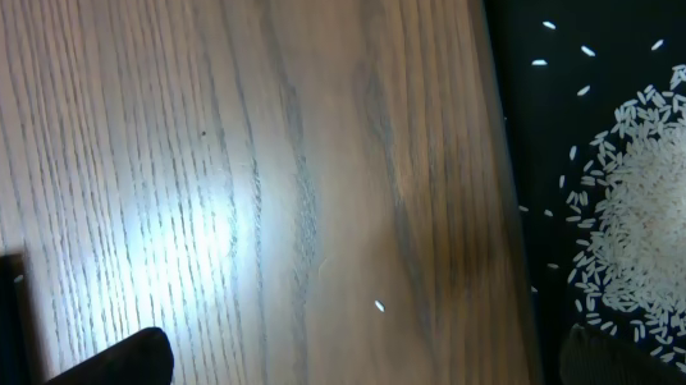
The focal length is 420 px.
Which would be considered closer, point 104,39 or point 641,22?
point 641,22

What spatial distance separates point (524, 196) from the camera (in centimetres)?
19.2

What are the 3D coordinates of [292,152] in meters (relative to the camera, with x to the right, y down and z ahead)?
(-0.024, -0.019, 0.203)

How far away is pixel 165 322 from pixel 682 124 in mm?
267

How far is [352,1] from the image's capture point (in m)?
0.20

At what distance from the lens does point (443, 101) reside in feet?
0.65

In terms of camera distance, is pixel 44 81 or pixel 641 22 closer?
pixel 641 22

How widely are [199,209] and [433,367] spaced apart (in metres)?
0.14

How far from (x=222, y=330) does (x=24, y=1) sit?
18.7cm

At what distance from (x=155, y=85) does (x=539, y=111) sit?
18.4 cm

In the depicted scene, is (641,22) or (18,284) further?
(18,284)

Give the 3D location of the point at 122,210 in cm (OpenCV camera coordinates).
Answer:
(-10.9, 0.9, 21.1)

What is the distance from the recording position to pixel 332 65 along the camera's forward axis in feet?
0.66

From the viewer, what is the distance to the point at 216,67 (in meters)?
0.20

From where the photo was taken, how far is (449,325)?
7.85 inches

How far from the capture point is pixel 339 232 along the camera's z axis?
0.20m

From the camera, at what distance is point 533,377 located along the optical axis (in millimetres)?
197

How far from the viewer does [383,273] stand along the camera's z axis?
7.93 inches

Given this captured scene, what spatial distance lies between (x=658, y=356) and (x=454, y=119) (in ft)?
0.50

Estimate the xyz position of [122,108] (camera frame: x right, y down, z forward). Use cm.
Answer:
(-10.8, -4.1, 21.0)

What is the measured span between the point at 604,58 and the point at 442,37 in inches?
3.01
